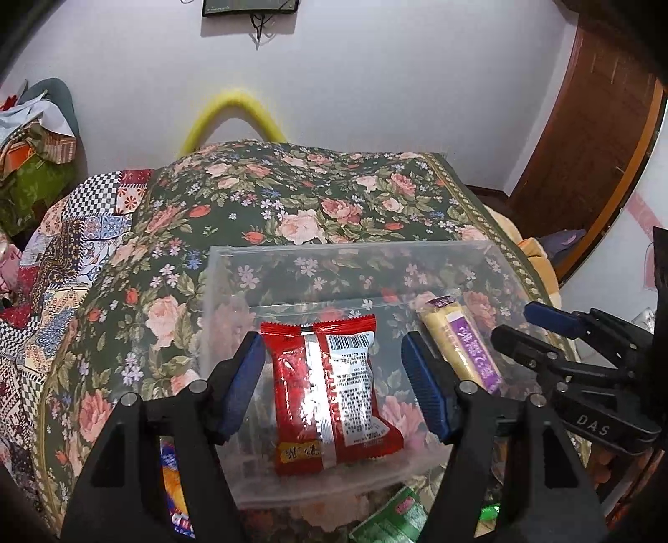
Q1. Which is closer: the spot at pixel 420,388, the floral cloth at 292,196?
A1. The spot at pixel 420,388.

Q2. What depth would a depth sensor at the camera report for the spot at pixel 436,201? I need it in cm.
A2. ~42.1 cm.

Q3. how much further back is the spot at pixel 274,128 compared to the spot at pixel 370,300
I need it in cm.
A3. ~86.4 cm.

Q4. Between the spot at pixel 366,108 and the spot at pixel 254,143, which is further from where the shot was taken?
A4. The spot at pixel 366,108.

